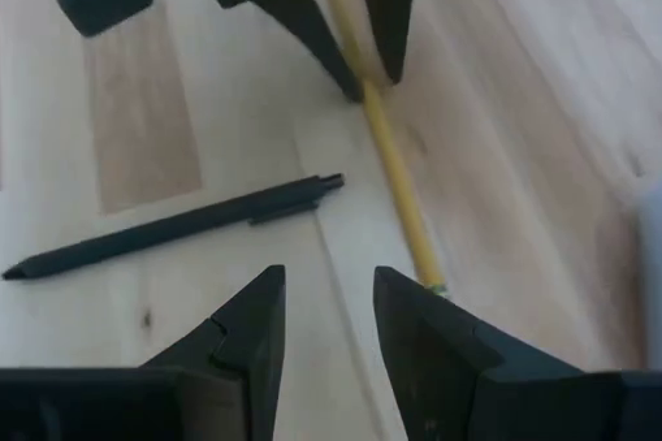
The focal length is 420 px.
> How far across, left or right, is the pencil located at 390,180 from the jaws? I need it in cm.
Right 3.3 centimeters
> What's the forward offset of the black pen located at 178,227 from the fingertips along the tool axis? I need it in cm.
6.6 centimeters
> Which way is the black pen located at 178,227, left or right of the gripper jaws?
Left
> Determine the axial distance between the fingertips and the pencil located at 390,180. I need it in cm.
8.0 centimeters
